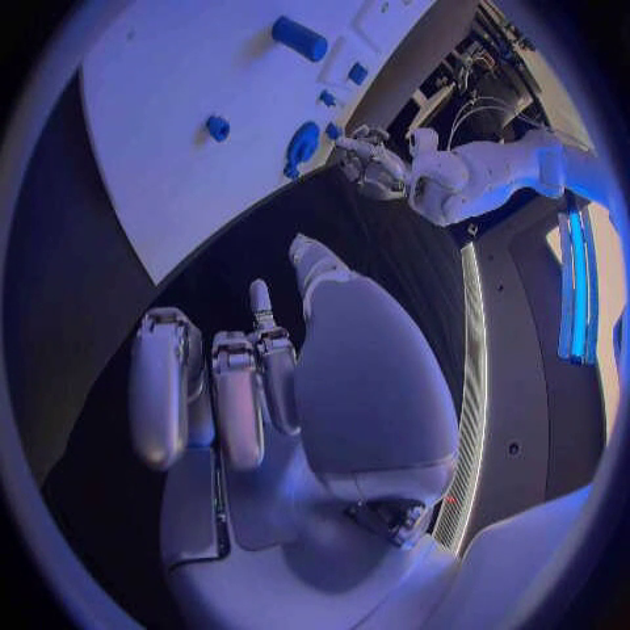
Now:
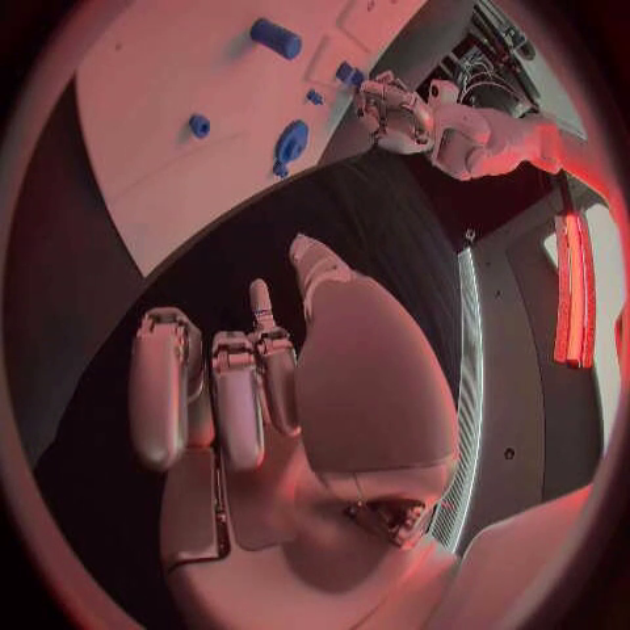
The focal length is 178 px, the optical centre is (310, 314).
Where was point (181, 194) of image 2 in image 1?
[195, 199]
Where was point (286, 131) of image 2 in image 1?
[299, 133]
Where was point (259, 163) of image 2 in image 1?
[272, 165]
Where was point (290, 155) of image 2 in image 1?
[302, 156]
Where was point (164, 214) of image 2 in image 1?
[177, 220]
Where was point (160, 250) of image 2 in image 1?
[172, 256]
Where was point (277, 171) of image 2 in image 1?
[288, 172]
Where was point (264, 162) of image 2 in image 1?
[277, 163]
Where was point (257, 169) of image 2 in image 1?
[270, 172]
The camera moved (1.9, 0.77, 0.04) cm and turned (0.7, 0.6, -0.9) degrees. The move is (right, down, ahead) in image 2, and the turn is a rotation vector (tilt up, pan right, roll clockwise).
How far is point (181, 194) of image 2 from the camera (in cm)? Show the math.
In image 1: (195, 199)
Lens distortion: too large to triangulate
Depth by eye ≈ 13.4 cm
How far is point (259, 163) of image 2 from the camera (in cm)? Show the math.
In image 1: (272, 165)
Lens distortion: too large to triangulate
Depth by eye ≈ 20.7 cm
